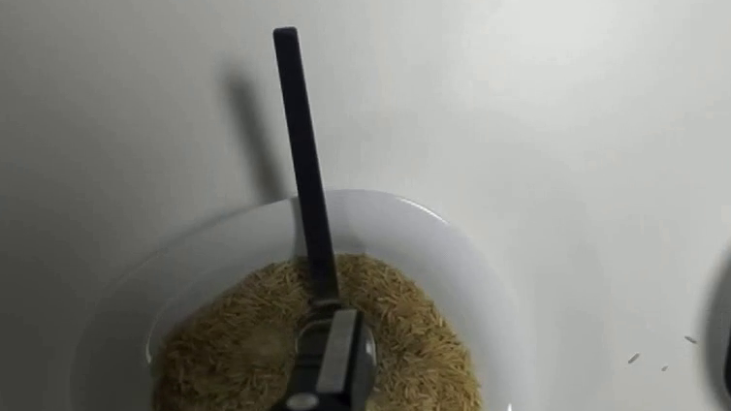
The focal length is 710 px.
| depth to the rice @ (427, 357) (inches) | 14 |
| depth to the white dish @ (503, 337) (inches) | 14 |
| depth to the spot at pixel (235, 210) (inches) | 14 |
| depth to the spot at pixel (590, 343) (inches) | 15 |
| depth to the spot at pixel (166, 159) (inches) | 14 |
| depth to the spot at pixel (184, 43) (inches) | 13 |
